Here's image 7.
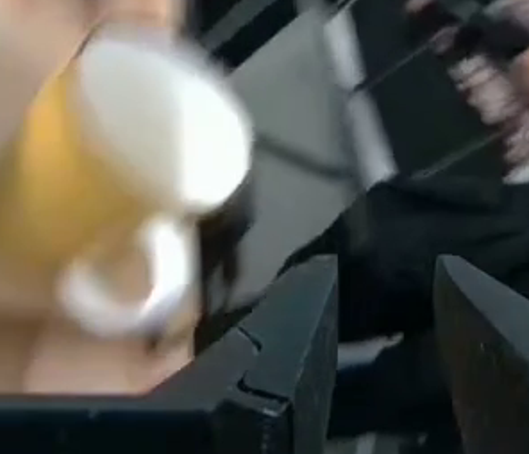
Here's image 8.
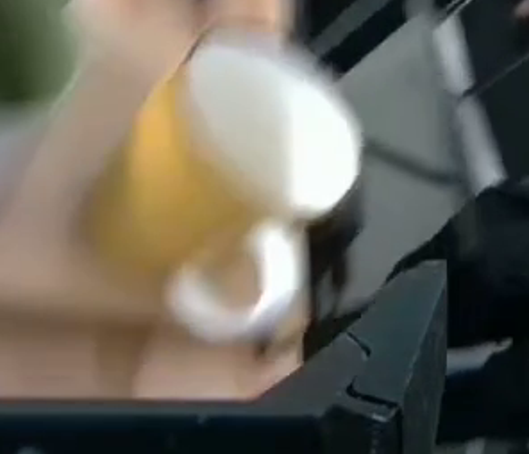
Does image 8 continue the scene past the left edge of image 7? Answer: yes
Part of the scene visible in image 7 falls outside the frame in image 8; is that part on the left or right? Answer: right
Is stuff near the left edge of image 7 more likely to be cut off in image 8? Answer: no
